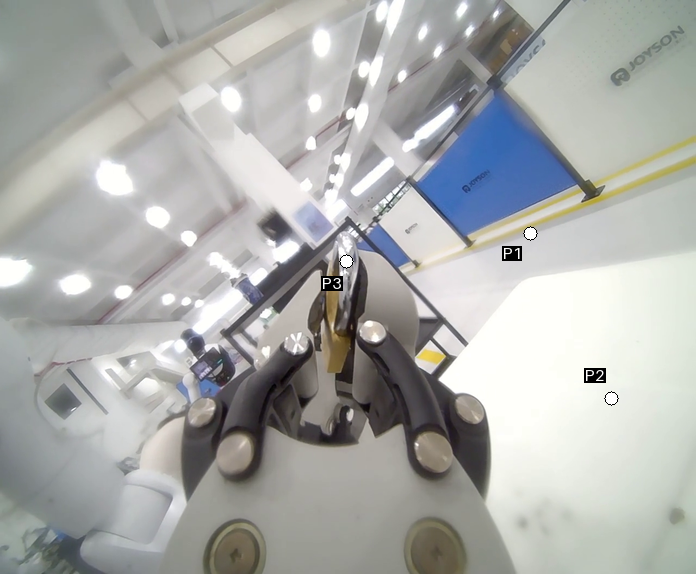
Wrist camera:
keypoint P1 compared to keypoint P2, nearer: Keypoint P2.
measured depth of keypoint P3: 0.11 m.
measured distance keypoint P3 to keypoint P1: 2.68 m.
